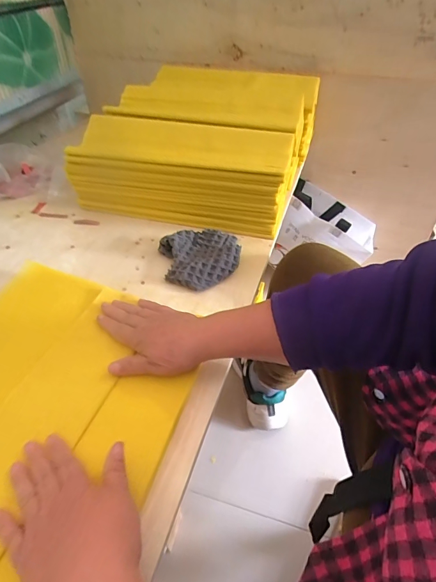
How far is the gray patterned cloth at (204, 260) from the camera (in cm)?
54.6
